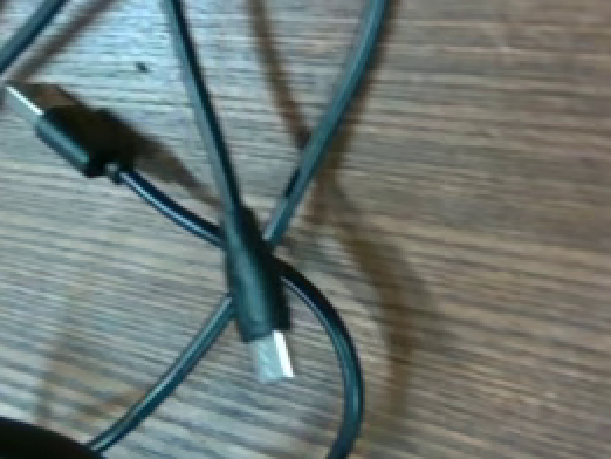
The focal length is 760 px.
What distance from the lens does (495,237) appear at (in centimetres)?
13.6

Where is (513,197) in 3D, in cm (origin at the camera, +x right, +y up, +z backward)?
(3.3, 0.5, -13.4)

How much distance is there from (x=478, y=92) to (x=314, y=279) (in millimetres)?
44

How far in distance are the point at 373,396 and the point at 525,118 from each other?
5.6cm

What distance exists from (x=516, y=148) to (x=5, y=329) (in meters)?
0.121

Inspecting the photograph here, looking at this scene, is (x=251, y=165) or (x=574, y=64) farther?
(x=251, y=165)

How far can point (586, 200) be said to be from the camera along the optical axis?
13.0 centimetres

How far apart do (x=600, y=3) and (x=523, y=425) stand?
0.069 meters

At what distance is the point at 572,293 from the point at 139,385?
0.088m

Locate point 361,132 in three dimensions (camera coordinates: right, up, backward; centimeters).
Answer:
(0.9, 1.7, -14.0)

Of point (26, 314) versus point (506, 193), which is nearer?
point (506, 193)

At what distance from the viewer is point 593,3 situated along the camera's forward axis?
0.411 ft

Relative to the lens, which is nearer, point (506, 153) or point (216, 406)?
point (506, 153)

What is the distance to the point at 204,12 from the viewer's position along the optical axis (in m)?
0.146

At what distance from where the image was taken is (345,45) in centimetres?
13.8

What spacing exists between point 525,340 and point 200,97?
0.072 meters

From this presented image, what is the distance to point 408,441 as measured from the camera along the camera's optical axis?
0.147 metres

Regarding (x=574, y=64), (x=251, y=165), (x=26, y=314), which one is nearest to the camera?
(x=574, y=64)

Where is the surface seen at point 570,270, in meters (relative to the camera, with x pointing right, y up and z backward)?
(0.041, -0.007, -0.133)

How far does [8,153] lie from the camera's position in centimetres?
16.8

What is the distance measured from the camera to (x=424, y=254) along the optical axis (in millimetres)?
140

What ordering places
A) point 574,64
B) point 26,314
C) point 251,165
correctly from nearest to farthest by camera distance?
point 574,64 → point 251,165 → point 26,314

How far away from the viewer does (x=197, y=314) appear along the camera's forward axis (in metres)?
0.157
